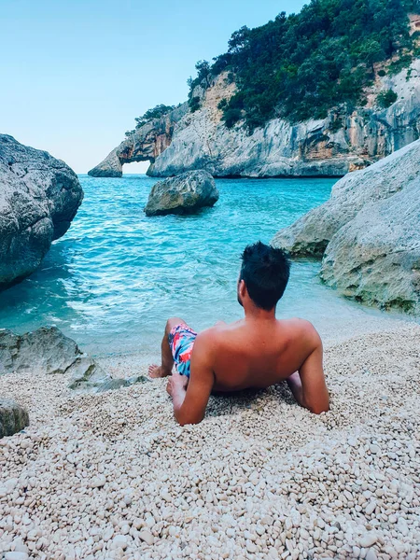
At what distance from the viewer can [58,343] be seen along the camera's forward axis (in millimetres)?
4438

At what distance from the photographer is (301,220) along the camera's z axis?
33.1 ft

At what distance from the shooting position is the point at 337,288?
285 inches

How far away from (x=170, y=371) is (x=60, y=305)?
4366 millimetres

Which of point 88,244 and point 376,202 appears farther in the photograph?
point 88,244

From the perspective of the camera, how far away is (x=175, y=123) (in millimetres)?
62500

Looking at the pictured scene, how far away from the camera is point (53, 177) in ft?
28.8

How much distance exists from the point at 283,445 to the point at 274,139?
47.9m

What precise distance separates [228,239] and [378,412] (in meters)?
11.5

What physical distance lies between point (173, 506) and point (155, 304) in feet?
19.3

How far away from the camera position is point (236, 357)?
2.20 metres

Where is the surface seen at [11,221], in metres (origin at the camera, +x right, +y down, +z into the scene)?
(-3.57, -1.05, 6.83)

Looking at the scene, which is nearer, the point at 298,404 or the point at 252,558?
the point at 252,558

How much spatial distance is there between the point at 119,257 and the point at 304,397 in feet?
32.1

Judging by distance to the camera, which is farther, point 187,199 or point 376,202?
point 187,199

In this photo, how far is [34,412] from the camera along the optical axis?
277 centimetres

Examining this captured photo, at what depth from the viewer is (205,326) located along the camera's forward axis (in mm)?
6289

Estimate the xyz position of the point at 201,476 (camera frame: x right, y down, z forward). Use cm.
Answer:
(-4, 94, 182)

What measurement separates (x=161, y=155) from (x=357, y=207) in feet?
180

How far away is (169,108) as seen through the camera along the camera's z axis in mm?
78312

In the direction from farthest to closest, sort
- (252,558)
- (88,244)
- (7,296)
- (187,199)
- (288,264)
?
1. (187,199)
2. (88,244)
3. (7,296)
4. (288,264)
5. (252,558)

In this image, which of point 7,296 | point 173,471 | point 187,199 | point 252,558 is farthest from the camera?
point 187,199

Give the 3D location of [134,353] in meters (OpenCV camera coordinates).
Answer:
(-1.06, 1.04, 5.38)
